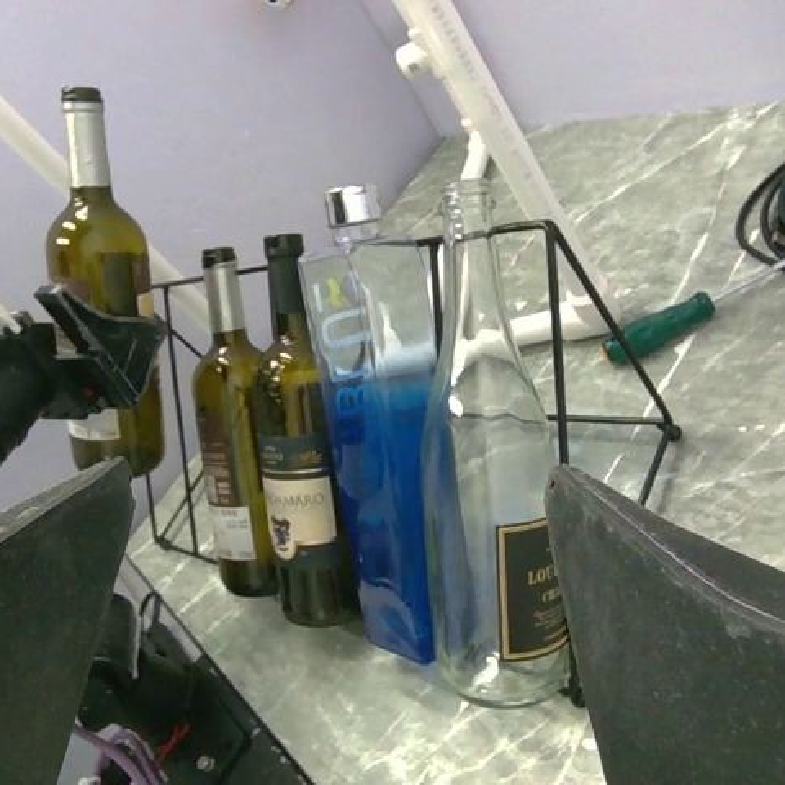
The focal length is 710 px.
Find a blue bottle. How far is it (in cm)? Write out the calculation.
Location: (367, 287)
Endpoints: (349, 187), (429, 662)
Size in the image = sqrt((429 - 349)^2 + (662 - 187)^2) = 482 px
Real size: about 31.0 cm
Distance = focal length * real size / size in the image = 710 * 31.0 / 482 = 45.7 cm
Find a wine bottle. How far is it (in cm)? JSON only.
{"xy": [97, 244], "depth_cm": 49.7}
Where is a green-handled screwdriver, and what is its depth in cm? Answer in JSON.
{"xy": [664, 326], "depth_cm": 54.3}
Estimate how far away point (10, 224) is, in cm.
72.4
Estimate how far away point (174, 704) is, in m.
0.586
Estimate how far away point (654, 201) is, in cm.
66.0
